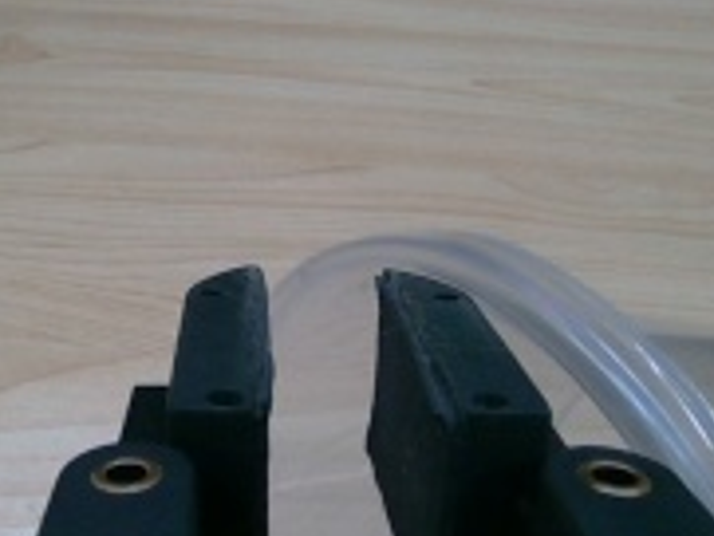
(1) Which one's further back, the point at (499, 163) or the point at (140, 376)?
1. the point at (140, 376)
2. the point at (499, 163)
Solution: 2.
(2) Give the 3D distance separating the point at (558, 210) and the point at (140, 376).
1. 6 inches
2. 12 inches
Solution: 1.
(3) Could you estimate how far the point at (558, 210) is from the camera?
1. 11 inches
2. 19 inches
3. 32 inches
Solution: 1.
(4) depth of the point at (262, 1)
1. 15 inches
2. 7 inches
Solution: 1.
